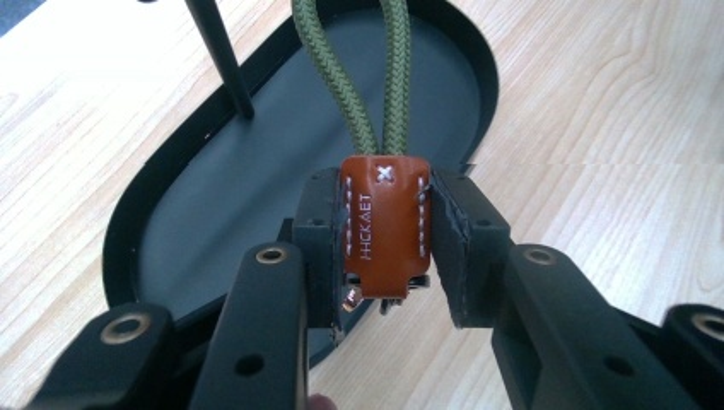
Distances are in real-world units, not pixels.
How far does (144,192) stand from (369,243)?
0.615 ft

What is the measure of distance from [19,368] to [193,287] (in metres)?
0.100

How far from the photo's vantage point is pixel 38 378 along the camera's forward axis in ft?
0.685

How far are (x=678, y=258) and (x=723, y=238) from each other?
0.132 feet

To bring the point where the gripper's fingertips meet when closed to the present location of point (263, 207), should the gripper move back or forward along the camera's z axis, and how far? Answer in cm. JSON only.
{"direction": "forward", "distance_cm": 13.7}

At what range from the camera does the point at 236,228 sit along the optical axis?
0.787 feet

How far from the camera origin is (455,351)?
0.233m

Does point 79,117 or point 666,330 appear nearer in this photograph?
point 666,330

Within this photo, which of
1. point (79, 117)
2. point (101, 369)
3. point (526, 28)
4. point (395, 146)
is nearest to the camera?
point (101, 369)

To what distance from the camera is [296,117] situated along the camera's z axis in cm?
26.2

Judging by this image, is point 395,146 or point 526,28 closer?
point 395,146

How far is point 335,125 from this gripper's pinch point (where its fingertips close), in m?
0.165

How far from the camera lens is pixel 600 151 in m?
0.276

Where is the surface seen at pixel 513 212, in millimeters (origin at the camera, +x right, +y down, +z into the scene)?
(105, 5, 259)

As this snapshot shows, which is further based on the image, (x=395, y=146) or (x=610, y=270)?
(x=610, y=270)

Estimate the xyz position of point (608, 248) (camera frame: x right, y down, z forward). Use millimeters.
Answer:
(173, 30, 258)

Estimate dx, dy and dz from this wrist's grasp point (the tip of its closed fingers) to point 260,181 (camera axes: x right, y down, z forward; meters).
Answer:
(-0.073, -0.011, 0.141)

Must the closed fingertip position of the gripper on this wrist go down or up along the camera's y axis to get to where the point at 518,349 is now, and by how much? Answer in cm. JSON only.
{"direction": "down", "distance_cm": 3.3}

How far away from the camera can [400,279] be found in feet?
0.301

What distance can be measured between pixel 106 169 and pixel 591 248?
0.332 m

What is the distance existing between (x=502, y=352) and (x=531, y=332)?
0.67 inches

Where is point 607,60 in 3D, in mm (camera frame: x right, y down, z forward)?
(198, -117, 297)

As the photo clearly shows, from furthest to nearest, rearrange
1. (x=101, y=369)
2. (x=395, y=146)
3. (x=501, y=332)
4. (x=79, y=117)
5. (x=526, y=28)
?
1. (x=526, y=28)
2. (x=79, y=117)
3. (x=395, y=146)
4. (x=501, y=332)
5. (x=101, y=369)

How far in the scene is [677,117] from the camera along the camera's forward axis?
29.0 cm

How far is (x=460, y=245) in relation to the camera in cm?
8.1

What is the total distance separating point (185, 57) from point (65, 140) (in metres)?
0.096

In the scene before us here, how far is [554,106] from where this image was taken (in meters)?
0.282
